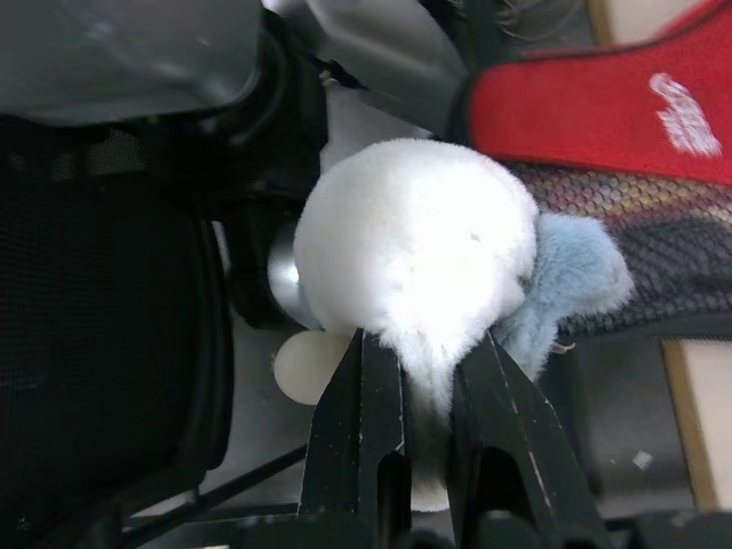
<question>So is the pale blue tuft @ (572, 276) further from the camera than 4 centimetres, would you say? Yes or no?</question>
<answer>yes</answer>
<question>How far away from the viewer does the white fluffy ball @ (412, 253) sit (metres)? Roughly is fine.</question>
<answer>0.08 metres</answer>
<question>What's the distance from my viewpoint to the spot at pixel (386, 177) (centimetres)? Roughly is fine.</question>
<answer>9 centimetres</answer>
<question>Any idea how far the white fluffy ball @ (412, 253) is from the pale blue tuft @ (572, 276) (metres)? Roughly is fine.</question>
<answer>0.03 metres</answer>
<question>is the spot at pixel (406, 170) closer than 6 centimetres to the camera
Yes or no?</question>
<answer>no</answer>
